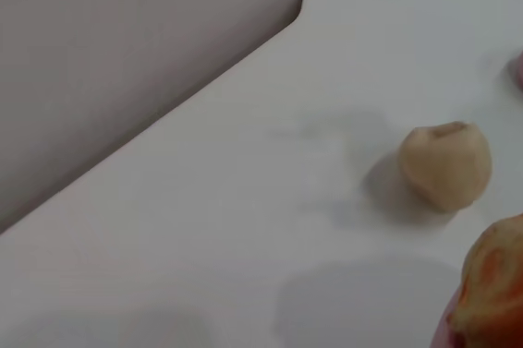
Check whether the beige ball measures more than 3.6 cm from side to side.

Yes.

